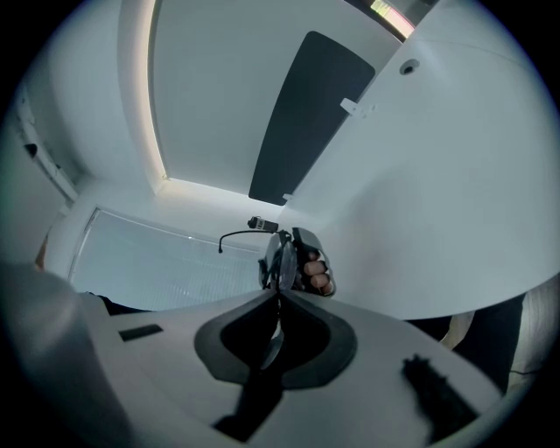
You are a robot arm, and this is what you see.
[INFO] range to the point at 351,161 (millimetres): 343
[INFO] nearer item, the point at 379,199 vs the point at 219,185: point at 379,199
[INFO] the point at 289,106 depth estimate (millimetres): 354
